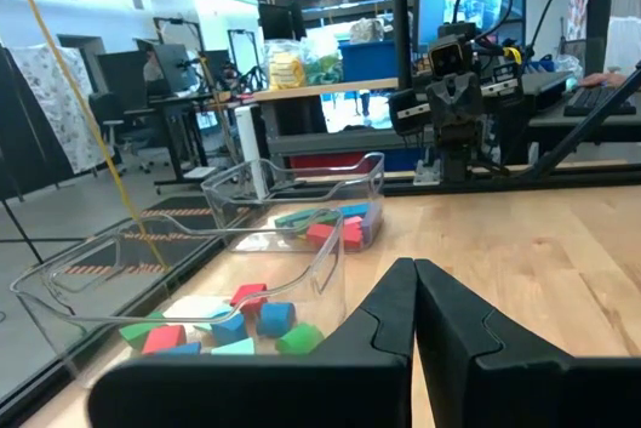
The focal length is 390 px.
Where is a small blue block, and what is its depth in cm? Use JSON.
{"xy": [279, 312], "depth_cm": 30.4}
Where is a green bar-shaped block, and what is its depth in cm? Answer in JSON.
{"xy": [136, 331], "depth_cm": 36.5}
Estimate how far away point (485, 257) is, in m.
0.492
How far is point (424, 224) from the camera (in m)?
0.609
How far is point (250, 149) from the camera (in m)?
2.520
